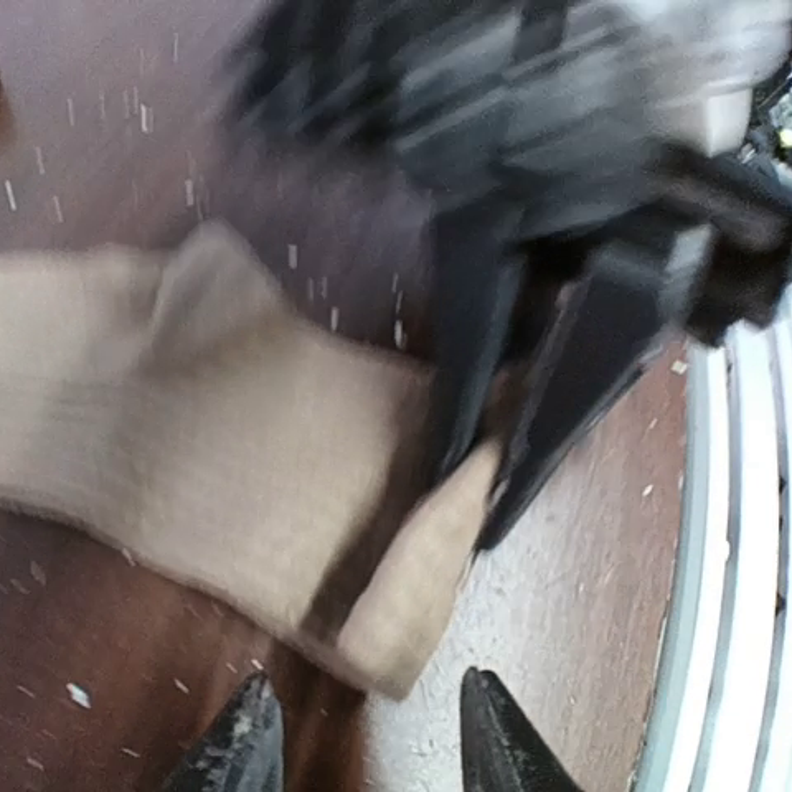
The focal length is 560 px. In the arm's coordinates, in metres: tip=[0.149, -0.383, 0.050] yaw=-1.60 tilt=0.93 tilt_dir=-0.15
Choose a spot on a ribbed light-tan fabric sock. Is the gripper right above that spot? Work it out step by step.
Ribbed light-tan fabric sock: at (139, 396)
Where the gripper would land: (346, 690)
Offset right in the picture ≈ -0.063 m
Offset up in the picture ≈ 0.076 m
Picture right, in the arm's axes = (cos(yaw), sin(yaw)) = (cos(-1.60), sin(-1.60)) = (-0.029, -1.000)
Picture up, in the arm's axes = (-sin(yaw), cos(yaw)) = (1.000, -0.029)
Move = offset right × picture right + offset up × picture up = -0.063 × (-0.029, -1.000) + 0.076 × (1.000, -0.029) = (0.078, 0.061) m
Target = tip + move = (0.149, -0.383) + (0.078, 0.061) = (0.227, -0.322) m
Length of the move = √(0.078² + 0.061²) = 0.099 m
Lined up (within 0.02 m)? 0.099 ≥ 0.02, so no
